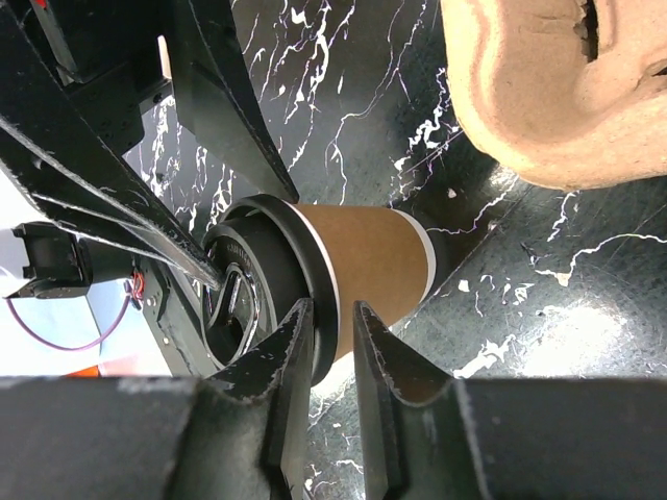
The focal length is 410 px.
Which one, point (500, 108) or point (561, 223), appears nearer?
point (500, 108)

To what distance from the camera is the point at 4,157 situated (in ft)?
0.445

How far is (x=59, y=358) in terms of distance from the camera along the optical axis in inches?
31.62

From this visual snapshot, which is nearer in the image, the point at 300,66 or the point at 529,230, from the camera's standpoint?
the point at 529,230

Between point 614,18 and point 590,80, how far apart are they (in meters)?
0.019

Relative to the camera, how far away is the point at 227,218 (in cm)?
18.1

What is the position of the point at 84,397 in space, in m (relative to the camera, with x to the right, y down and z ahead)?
(-0.021, 0.012, 0.034)

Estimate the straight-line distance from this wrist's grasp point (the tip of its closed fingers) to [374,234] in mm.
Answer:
52

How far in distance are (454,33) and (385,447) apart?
0.123 m

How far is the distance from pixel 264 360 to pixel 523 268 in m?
0.146

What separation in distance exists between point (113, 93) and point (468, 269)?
182 mm

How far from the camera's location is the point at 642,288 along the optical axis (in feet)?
0.522

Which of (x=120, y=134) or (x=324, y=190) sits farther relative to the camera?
(x=324, y=190)

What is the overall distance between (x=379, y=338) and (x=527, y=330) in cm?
12.2

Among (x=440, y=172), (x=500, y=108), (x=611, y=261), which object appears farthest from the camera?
(x=440, y=172)

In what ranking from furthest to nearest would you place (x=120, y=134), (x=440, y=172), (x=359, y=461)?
(x=359, y=461) → (x=440, y=172) → (x=120, y=134)

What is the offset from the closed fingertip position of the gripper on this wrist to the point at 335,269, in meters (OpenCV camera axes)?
(0.001, -0.014, 0.009)

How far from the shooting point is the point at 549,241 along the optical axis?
0.181 meters

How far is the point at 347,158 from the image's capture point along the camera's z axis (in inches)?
10.23

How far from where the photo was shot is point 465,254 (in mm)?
212

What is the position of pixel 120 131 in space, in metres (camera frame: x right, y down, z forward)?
(-0.099, -0.056, 0.184)

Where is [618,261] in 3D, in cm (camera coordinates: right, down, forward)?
(11.4, 0.3, 16.4)

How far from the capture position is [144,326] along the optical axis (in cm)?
59.8

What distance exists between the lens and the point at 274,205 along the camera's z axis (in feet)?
0.538

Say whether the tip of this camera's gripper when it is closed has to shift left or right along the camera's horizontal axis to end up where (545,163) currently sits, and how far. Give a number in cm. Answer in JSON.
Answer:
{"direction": "right", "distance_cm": 6.0}

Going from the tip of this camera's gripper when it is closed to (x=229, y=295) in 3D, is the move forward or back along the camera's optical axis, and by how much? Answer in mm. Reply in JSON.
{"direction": "forward", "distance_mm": 30}

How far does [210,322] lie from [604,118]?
17.0cm
